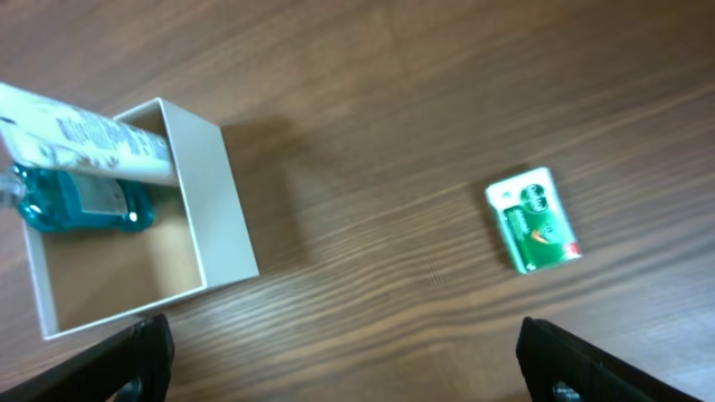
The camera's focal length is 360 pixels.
How far do I need to slide sideways to line up with the white printed label seen at <101, 193>? -> Left: 26.9 centimetres.
Please find the distance between the mouthwash bottle seen at <63, 200> and the gripper's fingertips. -> Roughly 36.5 centimetres.
What is the forward (approach-axis) distance from the jaw tips to the white printed label seen at <101, 193>? -> Roughly 27.4 centimetres.
